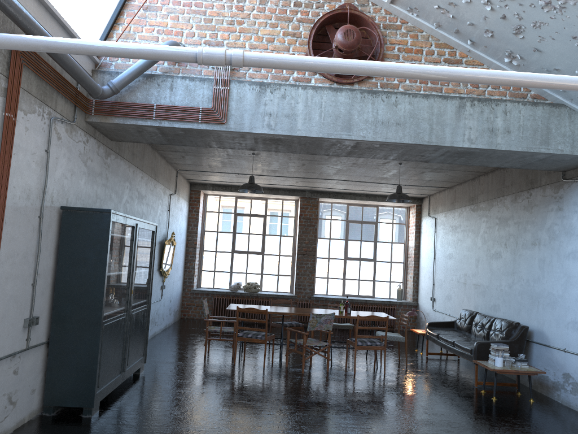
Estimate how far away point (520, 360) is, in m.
7.606
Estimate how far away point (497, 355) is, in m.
7.660
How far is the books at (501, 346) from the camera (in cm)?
768.2
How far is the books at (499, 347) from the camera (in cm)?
769.0
